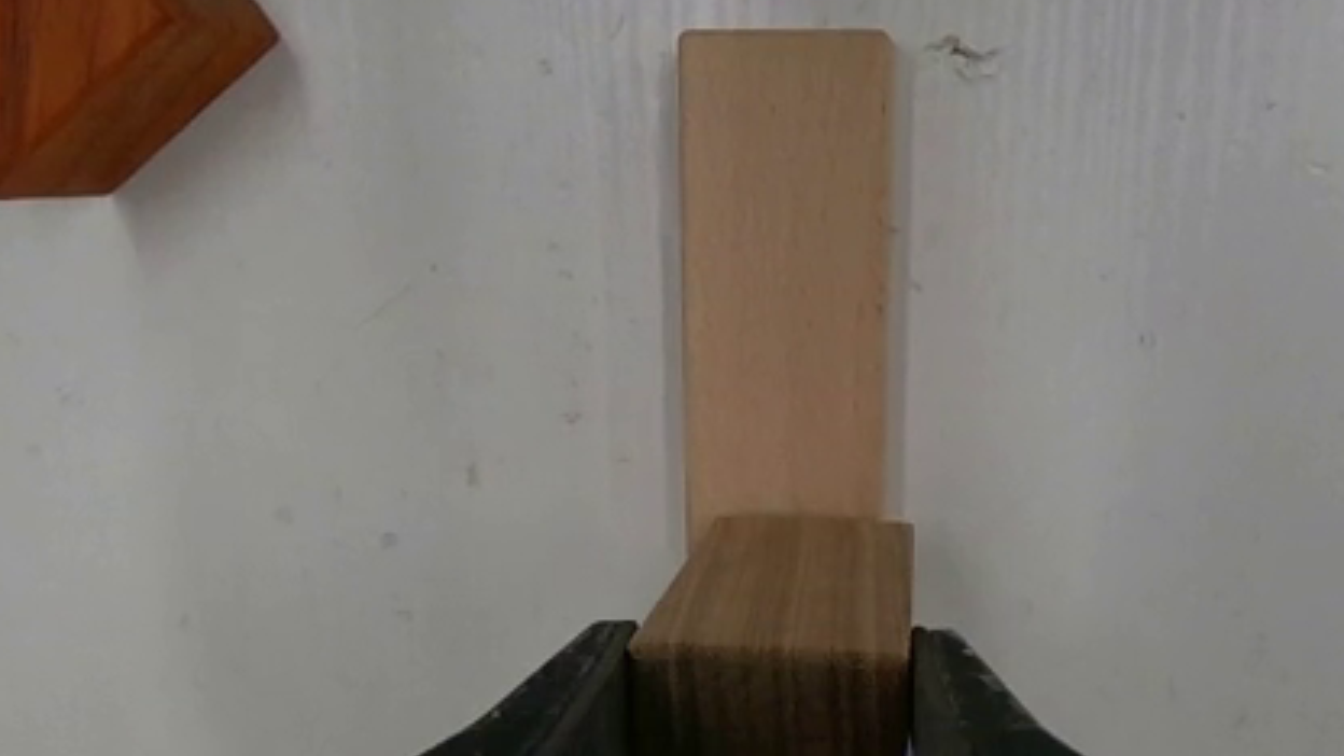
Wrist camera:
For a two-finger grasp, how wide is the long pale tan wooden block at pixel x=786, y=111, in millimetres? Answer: 30 millimetres
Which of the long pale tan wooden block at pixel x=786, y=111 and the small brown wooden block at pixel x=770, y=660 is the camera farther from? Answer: The long pale tan wooden block
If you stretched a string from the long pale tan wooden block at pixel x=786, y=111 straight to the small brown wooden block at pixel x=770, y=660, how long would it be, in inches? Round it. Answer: 3 inches
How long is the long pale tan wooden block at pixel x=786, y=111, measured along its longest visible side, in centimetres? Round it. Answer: 7 centimetres
